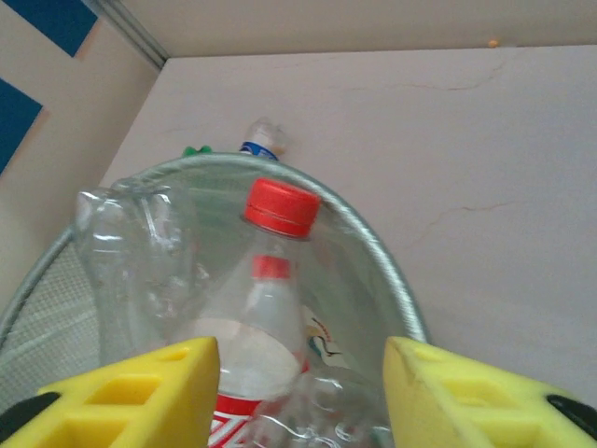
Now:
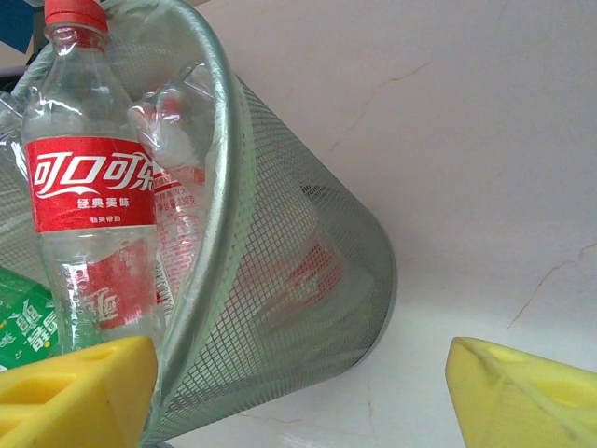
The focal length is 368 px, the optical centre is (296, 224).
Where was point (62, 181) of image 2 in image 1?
hidden
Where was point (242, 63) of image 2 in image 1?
[302, 132]
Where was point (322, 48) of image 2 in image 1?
[393, 147]
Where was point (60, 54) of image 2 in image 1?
moved
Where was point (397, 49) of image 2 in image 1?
[475, 177]
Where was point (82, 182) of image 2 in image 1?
hidden
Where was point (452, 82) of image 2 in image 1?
[530, 234]
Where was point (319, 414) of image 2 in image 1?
out of view
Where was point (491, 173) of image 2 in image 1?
[559, 346]
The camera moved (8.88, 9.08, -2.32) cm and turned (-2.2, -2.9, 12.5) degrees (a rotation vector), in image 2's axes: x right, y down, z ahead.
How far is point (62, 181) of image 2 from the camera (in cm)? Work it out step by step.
Same point in image 1: hidden, so can't triangulate
Depth ≈ 17.7 cm
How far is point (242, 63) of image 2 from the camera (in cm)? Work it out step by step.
Same point in image 1: (302, 132)
Lens distortion: small
With the camera's turn undone = (302, 132) rotated by (2.2, 2.9, -12.5) degrees = (299, 116)
Shift in x = 299 - 242 = 57 px
Pixels from centre = 299 - 296 = 3 px
Depth = (focal length * move right - pixels from centre * move ahead) / shift = (368 * 8.88 - 3 * (-2.32)) / 57 = (3267.84 - (-6.96)) / 57 = 3274.8 / 57 = 57.5 cm
